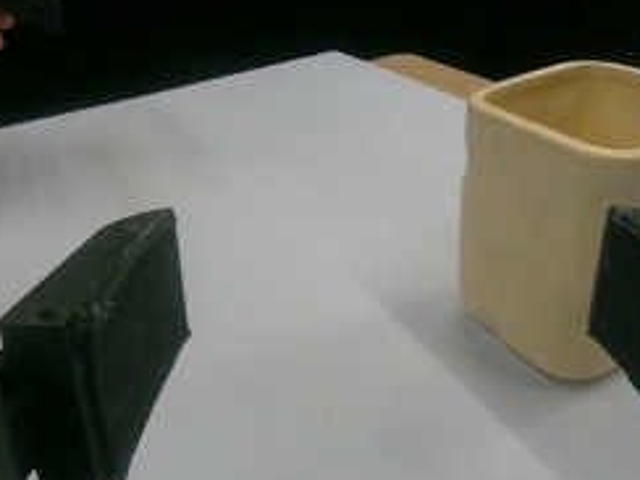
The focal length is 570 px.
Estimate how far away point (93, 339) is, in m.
0.072
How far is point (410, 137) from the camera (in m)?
0.475
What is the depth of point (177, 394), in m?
0.258
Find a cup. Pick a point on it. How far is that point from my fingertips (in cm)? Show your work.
Where the fingertips would meet: pixel (392, 303), depth ≈ 11.2 cm
Cup: pixel (583, 106), depth ≈ 26.3 cm
Ahead = object depth − fingertip depth = 26.3 − 11.2 = 15.1 cm
Right of the fingertips ≈ 10.1 cm
Down from the fingertips ≈ -8.0 cm
Distance = √(ahead² + right² + down²) = √(15.1² + 10.1² + (-8.0)²) = 19.8 cm
